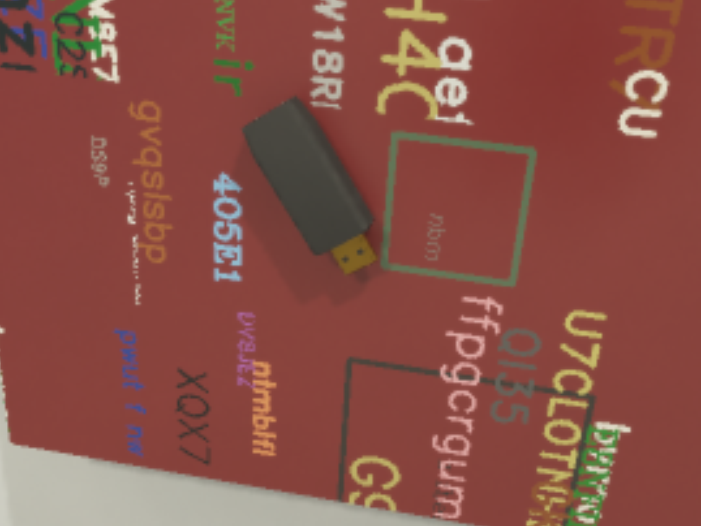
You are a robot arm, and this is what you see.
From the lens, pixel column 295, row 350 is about twenty centimetres away.
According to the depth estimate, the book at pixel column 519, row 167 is seventeen centimetres from the camera.
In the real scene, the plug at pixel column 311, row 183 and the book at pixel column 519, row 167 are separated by four centimetres, point to point.
